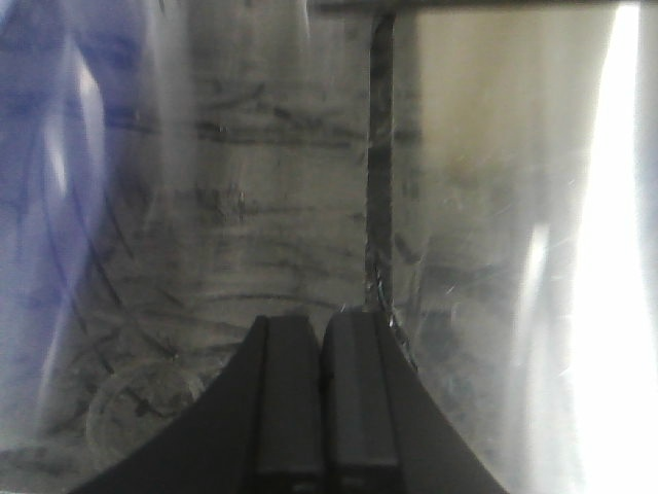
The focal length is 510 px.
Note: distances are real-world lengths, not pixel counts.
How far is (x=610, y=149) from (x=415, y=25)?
175mm

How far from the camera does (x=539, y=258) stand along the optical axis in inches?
12.15

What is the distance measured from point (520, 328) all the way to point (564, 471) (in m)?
0.074

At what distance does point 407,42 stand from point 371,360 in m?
0.361

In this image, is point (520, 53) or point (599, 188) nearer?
point (599, 188)

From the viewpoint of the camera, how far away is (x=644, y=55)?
37.7 centimetres

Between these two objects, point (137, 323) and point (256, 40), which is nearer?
point (137, 323)

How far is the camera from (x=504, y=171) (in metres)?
0.339

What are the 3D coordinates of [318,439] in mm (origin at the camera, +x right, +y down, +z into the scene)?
(0, 31, 72)

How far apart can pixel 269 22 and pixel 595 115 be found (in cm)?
26.1

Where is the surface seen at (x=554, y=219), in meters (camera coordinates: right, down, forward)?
(0.148, -0.003, 0.320)

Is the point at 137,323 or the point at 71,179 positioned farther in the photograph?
the point at 71,179

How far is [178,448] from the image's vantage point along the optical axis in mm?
67

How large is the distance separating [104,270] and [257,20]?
0.242 m

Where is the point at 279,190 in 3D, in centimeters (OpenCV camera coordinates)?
(-2.7, -2.3, 34.6)

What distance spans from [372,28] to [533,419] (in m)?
0.307

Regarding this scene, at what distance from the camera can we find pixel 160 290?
0.317 meters

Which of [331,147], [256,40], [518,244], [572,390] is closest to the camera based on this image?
[572,390]

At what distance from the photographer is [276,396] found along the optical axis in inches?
3.16

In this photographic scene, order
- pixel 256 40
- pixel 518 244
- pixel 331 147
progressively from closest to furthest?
pixel 518 244 < pixel 331 147 < pixel 256 40

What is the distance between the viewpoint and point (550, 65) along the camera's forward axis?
37.9cm

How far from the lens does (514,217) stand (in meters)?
0.323

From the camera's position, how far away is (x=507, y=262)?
30.9 centimetres
